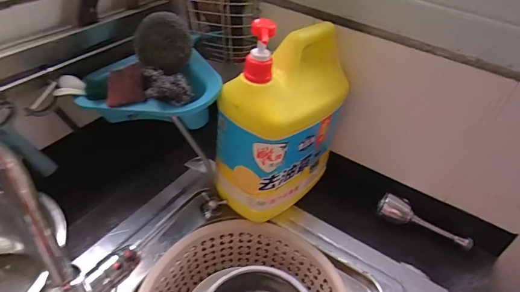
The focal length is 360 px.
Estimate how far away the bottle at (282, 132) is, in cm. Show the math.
Opposite edges: (317, 23), (258, 222)
True span ≈ 31.7 cm
Apparent span = sqrt((317 - 258)^2 + (222 - 23)^2) = 208 px
Depth = focal length * true span / apparent span = 360 * 31.7 / 208 = 54.9 cm
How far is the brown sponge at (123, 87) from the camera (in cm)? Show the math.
Opposite edges: (126, 66), (126, 104)
True span ≈ 5.4 cm
Apparent span = 104 - 66 = 38 px
Depth = focal length * true span / apparent span = 360 * 5.4 / 38 = 51.2 cm
